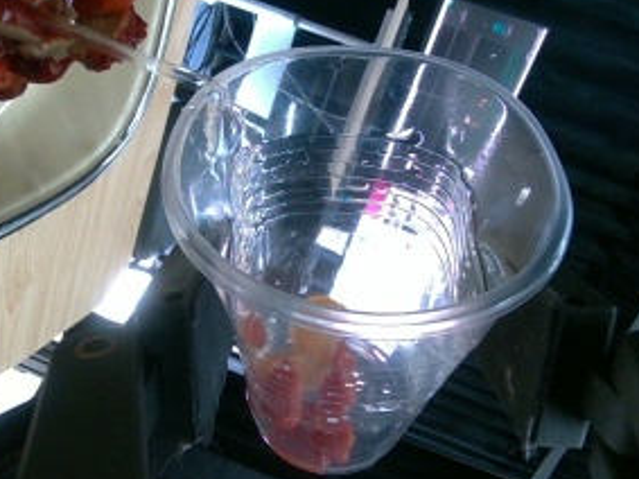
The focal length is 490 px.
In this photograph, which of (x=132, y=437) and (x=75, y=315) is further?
(x=75, y=315)

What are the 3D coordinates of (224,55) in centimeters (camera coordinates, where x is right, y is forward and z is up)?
(-40.0, 204.5, 77.5)

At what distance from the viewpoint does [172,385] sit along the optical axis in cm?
7.4

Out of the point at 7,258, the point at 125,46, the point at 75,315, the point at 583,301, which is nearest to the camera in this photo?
the point at 583,301

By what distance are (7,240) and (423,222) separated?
306mm

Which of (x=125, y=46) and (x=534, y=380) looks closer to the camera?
(x=534, y=380)

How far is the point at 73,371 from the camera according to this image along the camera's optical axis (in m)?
0.061

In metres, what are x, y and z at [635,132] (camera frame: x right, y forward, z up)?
(1.300, 2.060, 0.442)

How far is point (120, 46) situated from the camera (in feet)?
0.357

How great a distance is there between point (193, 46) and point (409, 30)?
2.660ft

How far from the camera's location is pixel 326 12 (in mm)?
1993

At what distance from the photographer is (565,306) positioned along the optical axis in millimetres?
72

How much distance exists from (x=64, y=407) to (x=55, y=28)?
78 mm

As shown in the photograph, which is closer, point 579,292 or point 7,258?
point 579,292

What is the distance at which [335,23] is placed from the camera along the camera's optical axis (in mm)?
1996

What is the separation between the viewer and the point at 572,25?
1936mm

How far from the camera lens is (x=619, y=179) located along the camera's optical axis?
7.044 feet

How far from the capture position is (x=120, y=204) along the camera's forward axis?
1.513 feet

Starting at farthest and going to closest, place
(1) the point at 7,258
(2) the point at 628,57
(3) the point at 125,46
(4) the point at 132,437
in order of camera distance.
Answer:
(2) the point at 628,57, (1) the point at 7,258, (3) the point at 125,46, (4) the point at 132,437

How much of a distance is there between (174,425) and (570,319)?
0.201 ft

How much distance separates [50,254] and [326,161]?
0.335 m

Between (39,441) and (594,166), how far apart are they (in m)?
2.439

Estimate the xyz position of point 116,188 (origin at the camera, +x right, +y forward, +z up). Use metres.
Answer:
(-0.186, 0.441, 0.047)
